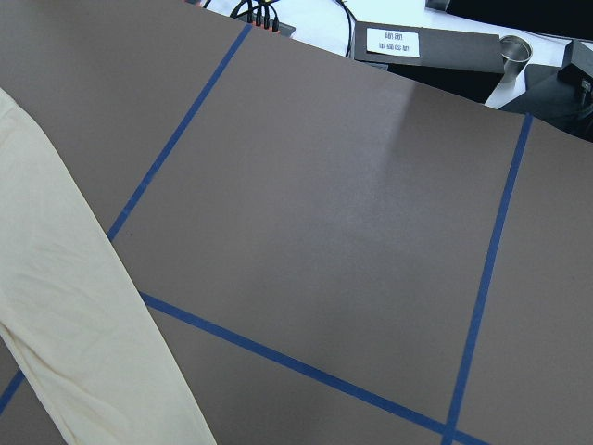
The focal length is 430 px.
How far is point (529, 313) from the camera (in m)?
0.458
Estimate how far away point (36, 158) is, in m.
0.508
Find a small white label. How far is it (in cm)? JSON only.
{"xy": [390, 42], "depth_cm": 64.2}
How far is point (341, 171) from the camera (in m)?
0.519
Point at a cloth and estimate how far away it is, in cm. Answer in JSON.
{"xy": [79, 331], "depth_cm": 43.2}
